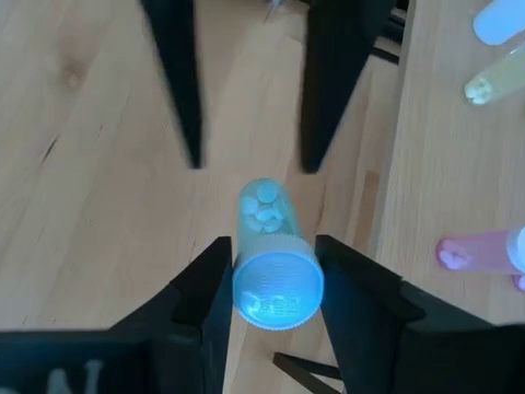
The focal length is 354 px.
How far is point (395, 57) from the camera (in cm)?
46.4
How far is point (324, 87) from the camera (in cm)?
9.5
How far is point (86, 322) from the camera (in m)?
0.325
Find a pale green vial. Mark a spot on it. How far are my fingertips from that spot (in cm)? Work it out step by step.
Where the fingertips would meet: pixel (273, 253), depth ≈ 10.9 cm
Pale green vial: pixel (508, 77), depth ≈ 25.6 cm
Ahead = object depth − fingertip depth = 25.6 − 10.9 = 14.7 cm
Right of the fingertips ≈ 18.6 cm
Down from the fingertips ≈ -10.4 cm
Distance = √(ahead² + right² + down²) = √(14.7² + 18.6² + (-10.4)²) = 25.9 cm
